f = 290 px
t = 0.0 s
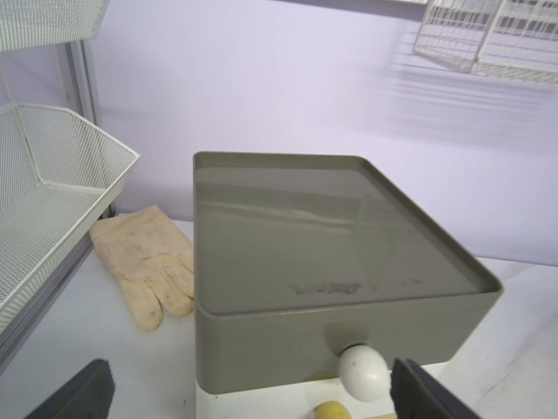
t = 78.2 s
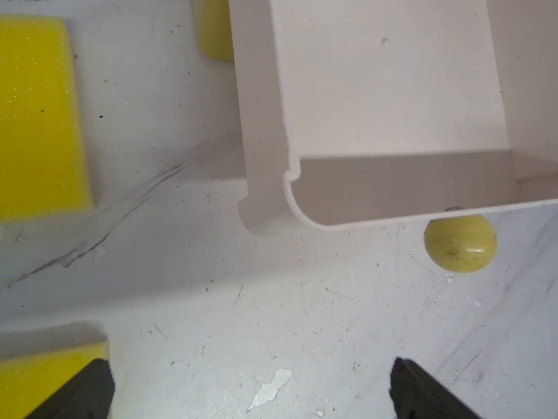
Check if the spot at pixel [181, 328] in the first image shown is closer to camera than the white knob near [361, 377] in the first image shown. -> No
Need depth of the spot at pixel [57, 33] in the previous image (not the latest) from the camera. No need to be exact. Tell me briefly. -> Maybe 216 millimeters.
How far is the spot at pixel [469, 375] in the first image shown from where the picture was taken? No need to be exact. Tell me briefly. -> 397 millimeters from the camera.
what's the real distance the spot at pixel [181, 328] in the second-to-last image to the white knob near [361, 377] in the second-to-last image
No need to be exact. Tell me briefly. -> Just about 275 millimeters.
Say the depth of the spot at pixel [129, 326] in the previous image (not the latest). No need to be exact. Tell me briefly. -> Maybe 358 millimeters.
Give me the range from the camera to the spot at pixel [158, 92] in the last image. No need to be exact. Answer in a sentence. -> It's about 203 millimeters away.
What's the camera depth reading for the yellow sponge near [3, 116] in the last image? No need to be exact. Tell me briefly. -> 149 millimeters or so.
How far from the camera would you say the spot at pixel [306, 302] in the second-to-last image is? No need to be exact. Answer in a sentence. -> I'd say 171 millimeters.
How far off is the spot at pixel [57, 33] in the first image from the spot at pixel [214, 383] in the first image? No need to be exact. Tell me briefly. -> Best guess: 272 millimeters.
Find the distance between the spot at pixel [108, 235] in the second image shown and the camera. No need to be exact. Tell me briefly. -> About 177 millimeters.
